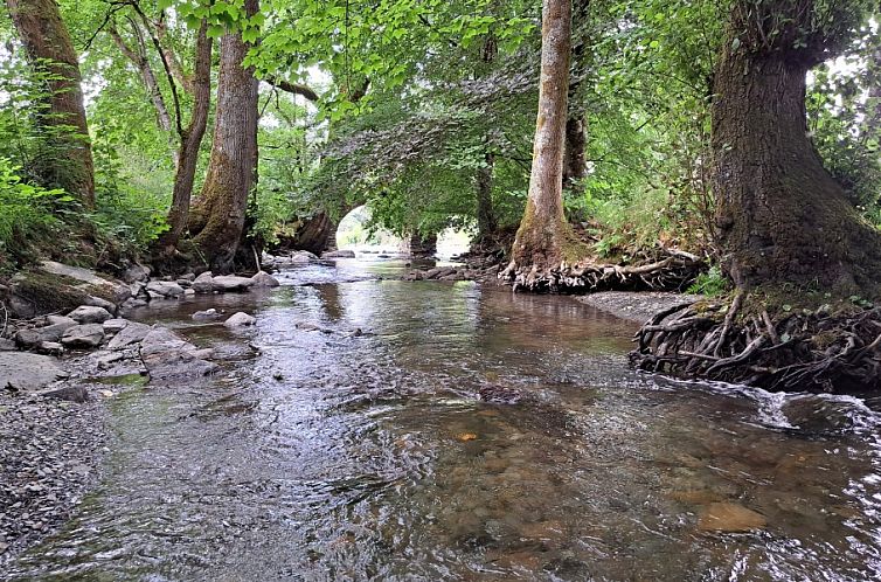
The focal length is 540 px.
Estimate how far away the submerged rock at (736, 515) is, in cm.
225.8
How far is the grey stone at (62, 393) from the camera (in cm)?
372.1
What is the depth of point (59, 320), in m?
6.180
